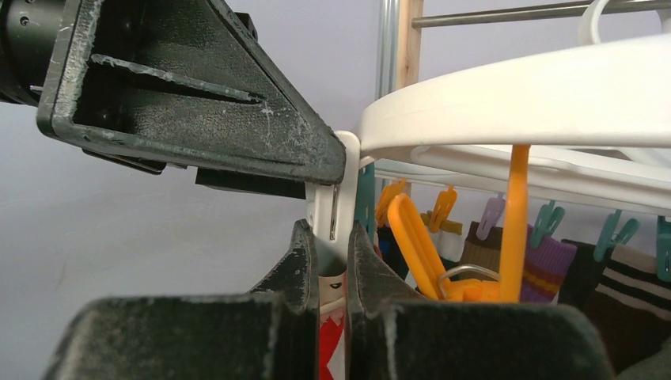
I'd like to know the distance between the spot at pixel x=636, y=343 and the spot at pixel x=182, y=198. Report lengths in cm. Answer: 62.4 cm
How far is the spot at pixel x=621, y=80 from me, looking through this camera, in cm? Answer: 5.6 cm
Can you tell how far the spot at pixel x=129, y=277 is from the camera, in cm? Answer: 56.1 cm
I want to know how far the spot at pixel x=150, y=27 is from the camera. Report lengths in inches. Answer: 4.3 in
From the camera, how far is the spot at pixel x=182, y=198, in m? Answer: 0.575 m
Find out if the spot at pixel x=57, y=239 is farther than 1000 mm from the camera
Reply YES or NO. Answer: NO
